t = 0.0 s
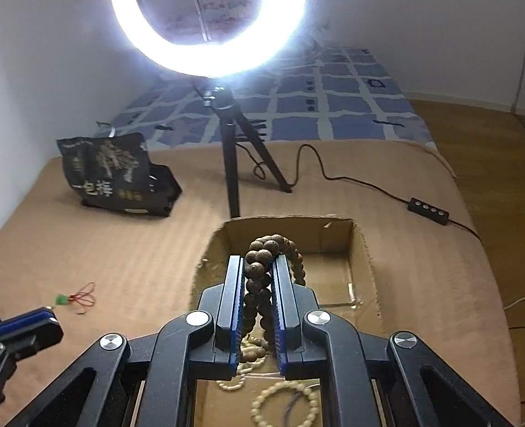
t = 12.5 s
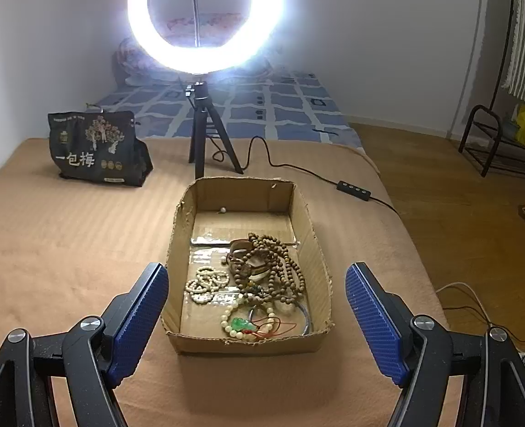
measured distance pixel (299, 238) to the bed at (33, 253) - 0.431 meters
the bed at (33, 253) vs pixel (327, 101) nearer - The bed at (33, 253)
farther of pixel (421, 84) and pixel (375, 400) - Pixel (421, 84)
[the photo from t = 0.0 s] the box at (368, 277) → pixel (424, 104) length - 1.545 meters
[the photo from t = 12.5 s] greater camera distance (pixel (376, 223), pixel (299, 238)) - Pixel (376, 223)
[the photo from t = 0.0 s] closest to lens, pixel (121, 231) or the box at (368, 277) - The box at (368, 277)
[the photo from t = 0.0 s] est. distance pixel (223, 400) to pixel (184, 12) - 1.252 meters
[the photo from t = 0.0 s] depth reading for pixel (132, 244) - 0.410 meters
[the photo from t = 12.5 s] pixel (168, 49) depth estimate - 0.394 meters
